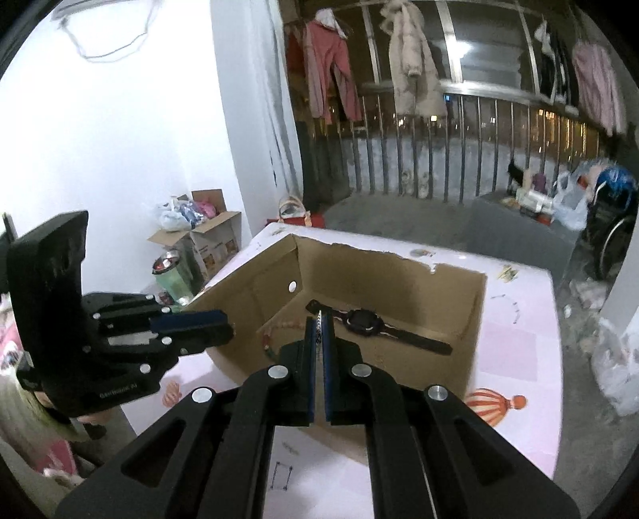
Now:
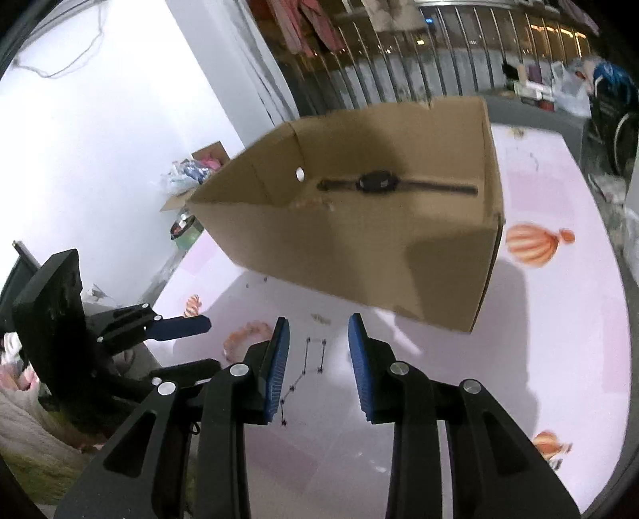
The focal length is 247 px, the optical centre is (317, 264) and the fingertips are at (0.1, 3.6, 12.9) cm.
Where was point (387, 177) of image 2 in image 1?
[373, 320]
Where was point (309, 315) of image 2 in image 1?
[281, 443]
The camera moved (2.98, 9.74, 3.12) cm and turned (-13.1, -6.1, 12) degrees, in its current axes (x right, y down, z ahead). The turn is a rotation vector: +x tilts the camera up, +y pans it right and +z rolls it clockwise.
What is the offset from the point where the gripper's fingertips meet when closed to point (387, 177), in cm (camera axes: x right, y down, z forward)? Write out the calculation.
In image 1: (373, 320)
Lens distortion: too large to triangulate
Depth ≈ 30.6 cm
Right of the camera ≈ 9.4 cm
Down from the camera ≈ -11.6 cm
Offset = (right, down, depth) - fingertips = (9.4, -11.6, 30.6) - (0.1, 3.6, 12.9) = (9.3, -15.2, 17.7) cm
Is that point where the fingertips would close? no
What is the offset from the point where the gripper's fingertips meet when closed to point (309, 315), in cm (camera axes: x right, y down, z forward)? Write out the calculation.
In image 1: (281, 443)
Lens distortion: too large to triangulate
Depth ≈ 22.6 cm
Right of the camera = (x - centre x) × depth / focal length = (309 - 317) × 22.6 / 247 = -0.7 cm
Down from the camera = (y - centre y) × depth / focal length = (315 - 264) × 22.6 / 247 = 4.7 cm
Offset = (right, down, depth) - fingertips = (-0.7, 4.7, 22.6) - (0.1, 3.6, 12.9) = (-0.8, 1.1, 9.7) cm
Is that point where the fingertips would close? no
